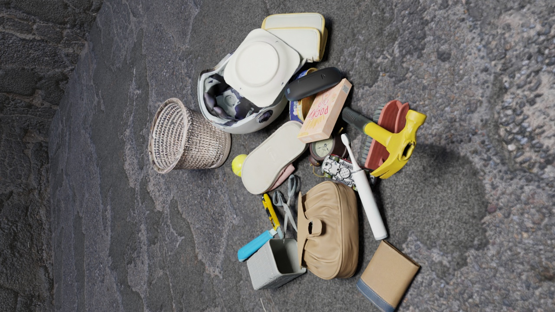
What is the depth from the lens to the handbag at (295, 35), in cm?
98.0
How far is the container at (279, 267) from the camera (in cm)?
96.0
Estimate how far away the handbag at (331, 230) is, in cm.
85.4
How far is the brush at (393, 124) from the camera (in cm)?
79.1
